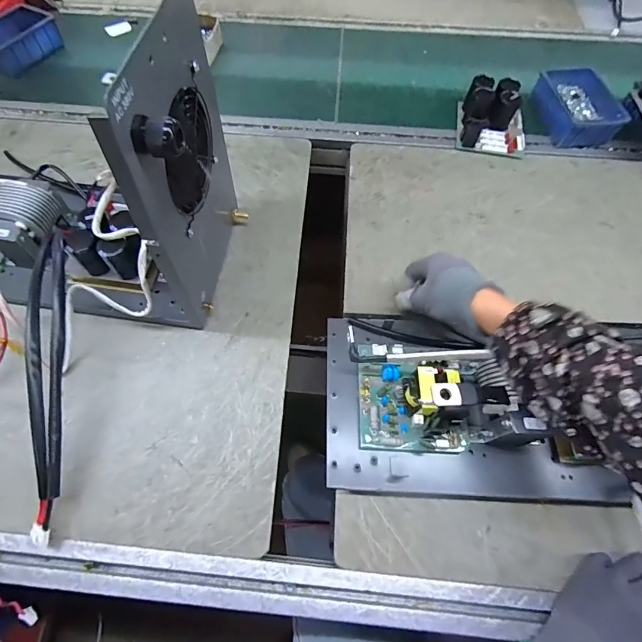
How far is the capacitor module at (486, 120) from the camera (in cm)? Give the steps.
Endpoints: (488, 76), (488, 153)
Physical span: about 12.6 cm
Span in pixels = 153 - 76 = 77 px
Focal length: about 390 px
Depth = focal length * physical span / span in pixels = 390 * 12.6 / 77 = 63.8 cm
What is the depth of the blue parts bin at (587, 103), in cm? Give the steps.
Endpoints: (536, 110), (627, 111)
Physical span: about 15.5 cm
Span in pixels = sqrt((627 - 536)^2 + (111 - 110)^2) = 91 px
Depth = focal length * physical span / span in pixels = 390 * 15.5 / 91 = 66.4 cm
